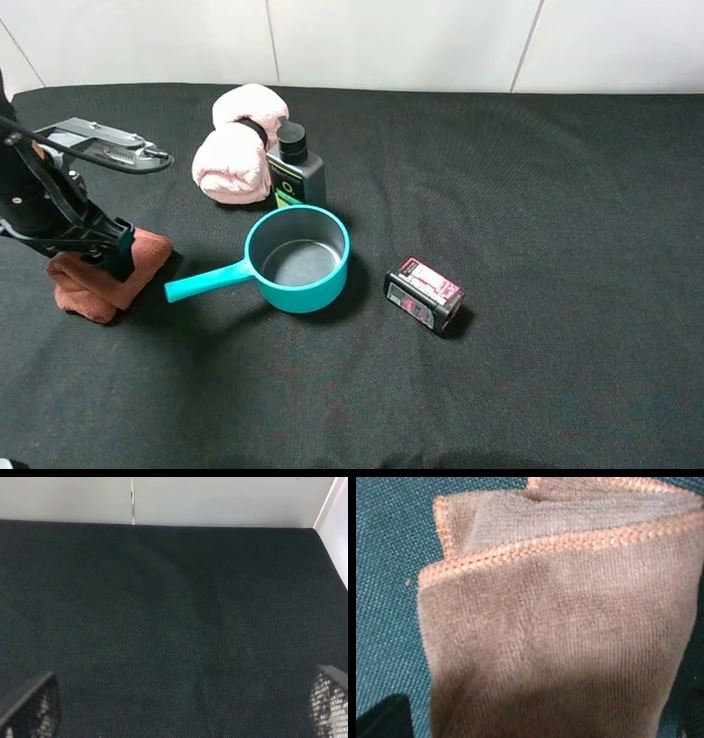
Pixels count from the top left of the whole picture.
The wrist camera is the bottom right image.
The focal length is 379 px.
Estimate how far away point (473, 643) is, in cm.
11.6
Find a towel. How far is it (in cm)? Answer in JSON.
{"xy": [562, 648], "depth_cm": 11.9}
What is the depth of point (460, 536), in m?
0.142
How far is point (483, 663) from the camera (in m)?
0.116
